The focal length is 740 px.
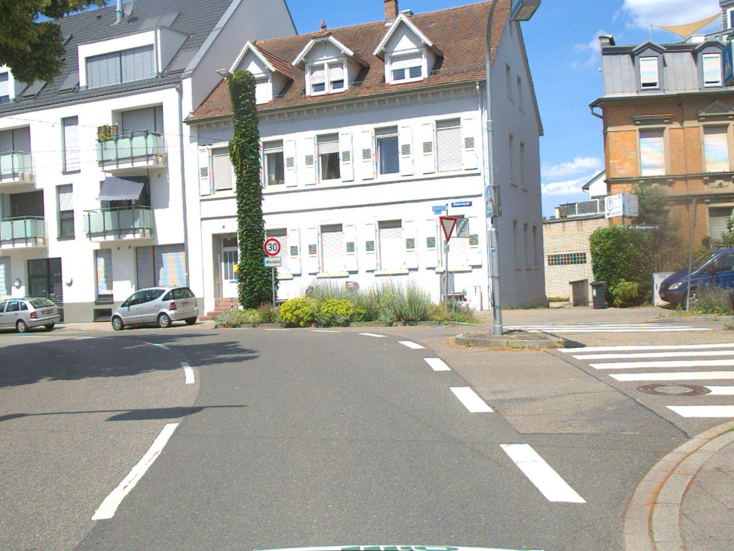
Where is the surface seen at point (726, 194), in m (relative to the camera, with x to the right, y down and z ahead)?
(14.63, -3.13, 30.26)

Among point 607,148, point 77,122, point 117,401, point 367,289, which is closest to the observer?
point 117,401

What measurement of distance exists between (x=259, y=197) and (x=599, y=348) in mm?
16454

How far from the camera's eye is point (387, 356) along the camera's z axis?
12562mm

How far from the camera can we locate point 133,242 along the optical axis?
3423 cm

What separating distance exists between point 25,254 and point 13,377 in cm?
2695

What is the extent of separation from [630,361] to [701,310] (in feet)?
35.6

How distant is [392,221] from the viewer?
29.8m

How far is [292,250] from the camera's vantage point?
31.3 metres

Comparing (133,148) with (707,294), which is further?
(133,148)

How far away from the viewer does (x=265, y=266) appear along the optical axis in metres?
25.1

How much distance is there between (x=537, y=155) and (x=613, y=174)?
8263 mm

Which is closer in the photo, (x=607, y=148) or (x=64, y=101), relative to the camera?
(x=607, y=148)

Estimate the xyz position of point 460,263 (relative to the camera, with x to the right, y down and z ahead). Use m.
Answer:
(3.64, -0.44, 28.97)

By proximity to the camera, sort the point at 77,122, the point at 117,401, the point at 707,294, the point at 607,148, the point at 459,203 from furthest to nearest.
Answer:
the point at 77,122, the point at 607,148, the point at 459,203, the point at 707,294, the point at 117,401

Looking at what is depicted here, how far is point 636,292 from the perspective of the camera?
26375mm

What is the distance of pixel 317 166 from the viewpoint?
30929mm

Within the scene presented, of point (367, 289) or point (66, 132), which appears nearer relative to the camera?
point (367, 289)

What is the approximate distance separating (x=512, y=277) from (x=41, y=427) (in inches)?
1013

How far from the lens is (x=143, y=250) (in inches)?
1351

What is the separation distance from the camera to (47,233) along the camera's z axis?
36099mm

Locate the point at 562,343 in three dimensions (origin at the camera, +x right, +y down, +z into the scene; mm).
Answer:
(3458, 1144, 13153)

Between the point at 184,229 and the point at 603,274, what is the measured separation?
1804cm
